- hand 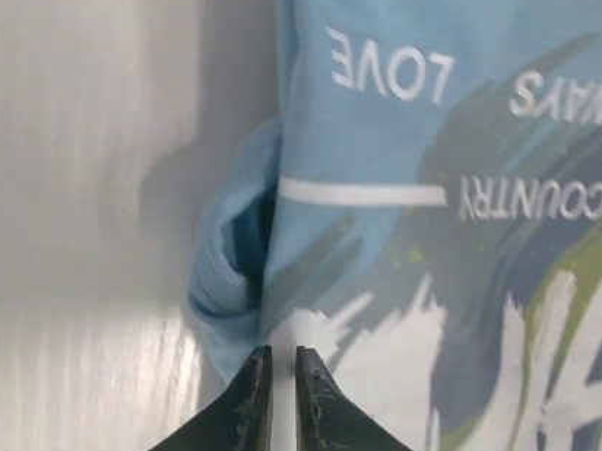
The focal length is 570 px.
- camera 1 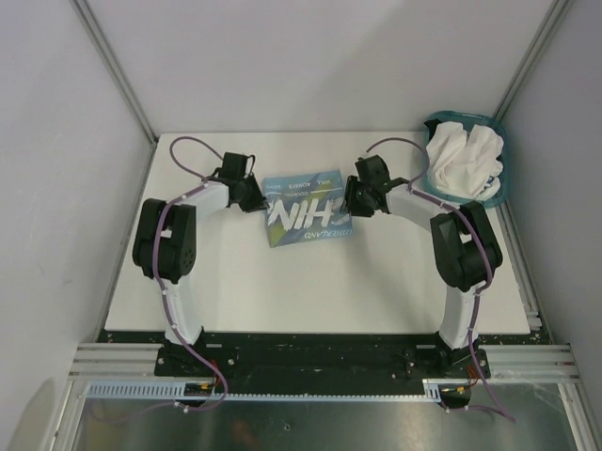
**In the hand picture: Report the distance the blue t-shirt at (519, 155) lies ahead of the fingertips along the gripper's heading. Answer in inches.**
2.3 inches

